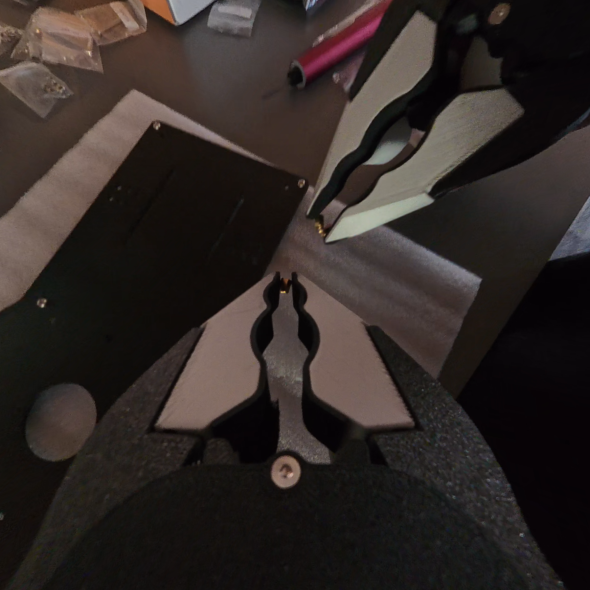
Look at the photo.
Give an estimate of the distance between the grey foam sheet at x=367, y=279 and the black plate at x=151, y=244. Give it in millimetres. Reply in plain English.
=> The black plate at x=151, y=244 lies at a distance from the grey foam sheet at x=367, y=279 of about 146 mm.
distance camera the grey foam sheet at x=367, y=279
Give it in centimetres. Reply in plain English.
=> Seen from the camera, the grey foam sheet at x=367, y=279 lies at a depth of 18.2 cm.
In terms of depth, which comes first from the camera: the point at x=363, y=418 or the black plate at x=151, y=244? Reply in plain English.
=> Between the point at x=363, y=418 and the black plate at x=151, y=244, the one that comes first in depth is the point at x=363, y=418.
